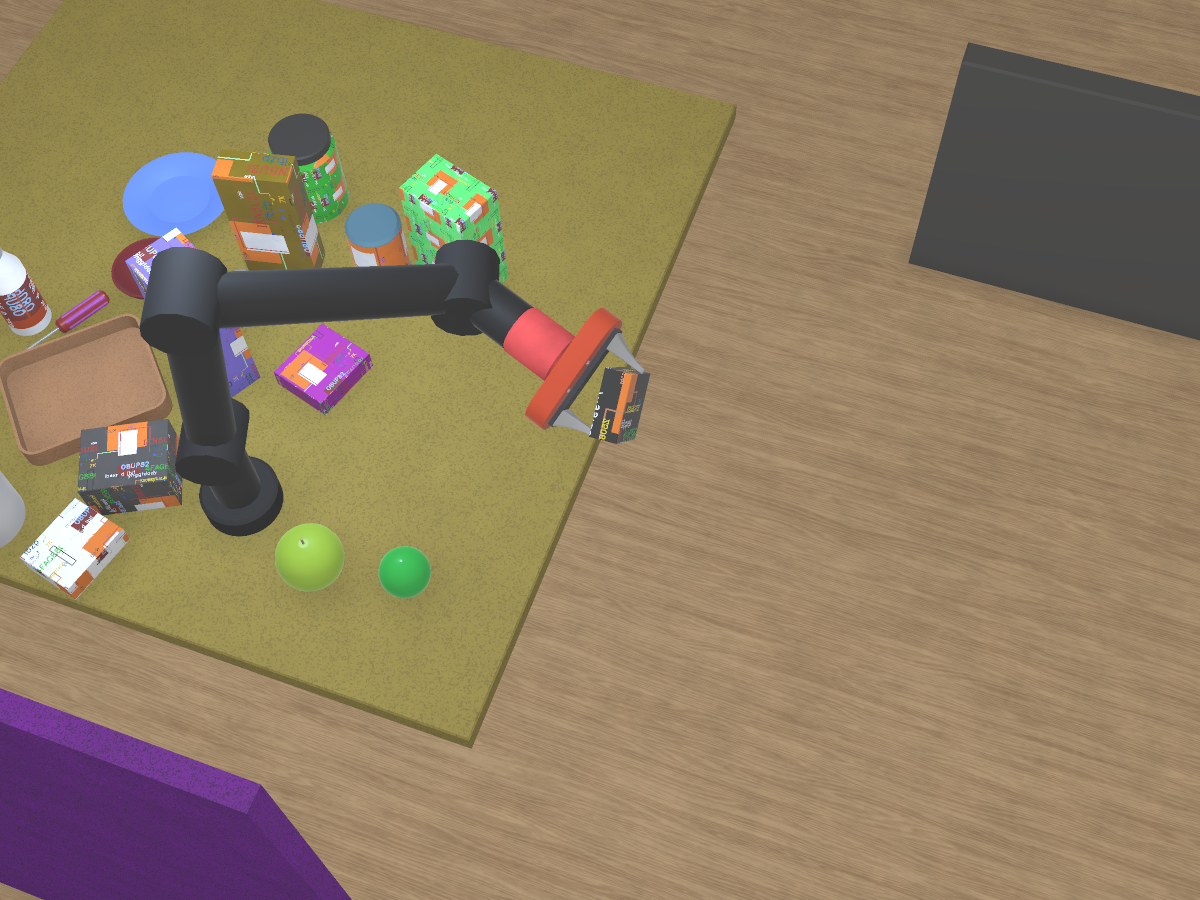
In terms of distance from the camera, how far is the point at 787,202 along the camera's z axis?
2834mm

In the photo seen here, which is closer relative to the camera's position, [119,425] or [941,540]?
[119,425]

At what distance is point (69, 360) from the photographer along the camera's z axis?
1727mm

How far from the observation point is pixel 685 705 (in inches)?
91.36

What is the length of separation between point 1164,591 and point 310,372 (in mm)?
1513

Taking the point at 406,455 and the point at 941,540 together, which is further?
the point at 941,540

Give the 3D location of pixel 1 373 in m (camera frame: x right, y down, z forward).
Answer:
(-0.713, -0.091, 1.700)

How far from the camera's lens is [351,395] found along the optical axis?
1.695 m

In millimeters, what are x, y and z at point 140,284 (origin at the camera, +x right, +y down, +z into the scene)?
(-496, -179, 1541)

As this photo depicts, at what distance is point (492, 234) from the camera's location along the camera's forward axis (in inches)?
66.24

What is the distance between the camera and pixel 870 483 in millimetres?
2515

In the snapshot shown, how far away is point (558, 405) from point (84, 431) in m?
0.566

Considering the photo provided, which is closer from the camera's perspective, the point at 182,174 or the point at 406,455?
the point at 406,455

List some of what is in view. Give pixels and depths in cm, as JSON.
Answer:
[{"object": "ball", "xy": [404, 572], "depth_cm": 151.9}, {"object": "tray", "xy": [81, 387], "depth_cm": 170.7}]

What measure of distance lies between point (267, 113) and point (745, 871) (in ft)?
4.314

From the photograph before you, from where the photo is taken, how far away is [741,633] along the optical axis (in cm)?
238.1

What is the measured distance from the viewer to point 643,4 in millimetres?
3118

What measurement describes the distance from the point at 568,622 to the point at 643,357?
54.8 centimetres
